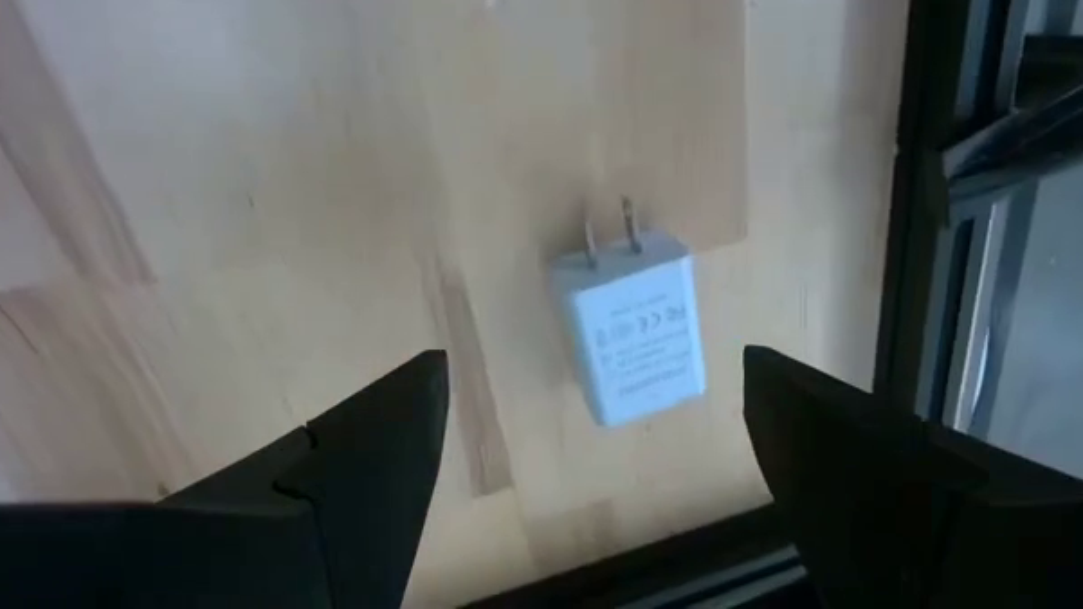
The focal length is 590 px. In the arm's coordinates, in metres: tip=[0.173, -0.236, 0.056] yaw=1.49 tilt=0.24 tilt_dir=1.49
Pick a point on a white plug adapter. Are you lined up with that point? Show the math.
White plug adapter: pixel (631, 337)
Going straight down, the gripper lands at: (533, 264)
Offset right in the image ≈ 0.022 m
Offset up in the image ≈ -0.015 m
Image right, in the arm's axes = (cos(yaw), sin(yaw)) = (cos(1.49), sin(1.49)) = (0.081, 0.997)
Image up, in the arm's axes = (-sin(yaw), cos(yaw)) = (-0.997, 0.081)
Move = offset right · image right + offset up · image up = 0.022 · (0.081, 0.997) + (-0.015) · (-0.997, 0.081) = (0.017, 0.021) m
Target = tip + move = (0.173, -0.236) + (0.017, 0.021) = (0.190, -0.215) m
Distance to move = √(0.017² + 0.021²) = 0.027 m
Lined up (within 0.02 m)? 0.027 ≥ 0.02, so no
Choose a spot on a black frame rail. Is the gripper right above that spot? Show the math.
Black frame rail: pixel (932, 195)
Going straight down, the gripper lands at: (533, 264)
Offset right in the image ≈ 0.116 m
Offset up in the image ≈ 0.019 m
Image right, in the arm's axes = (cos(yaw), sin(yaw)) = (cos(1.49), sin(1.49)) = (0.081, 0.997)
Image up, in the arm's axes = (-sin(yaw), cos(yaw)) = (-0.997, 0.081)
Move = offset right · image right + offset up · image up = 0.116 · (0.081, 0.997) + 0.019 · (-0.997, 0.081) = (-0.010, 0.117) m
Target = tip + move = (0.173, -0.236) + (-0.010, 0.117) = (0.163, -0.119) m
Distance to move = √((-0.010)² + 0.117²) = 0.117 m
Lined up (within 0.02 m)? 0.117 ≥ 0.02, so no
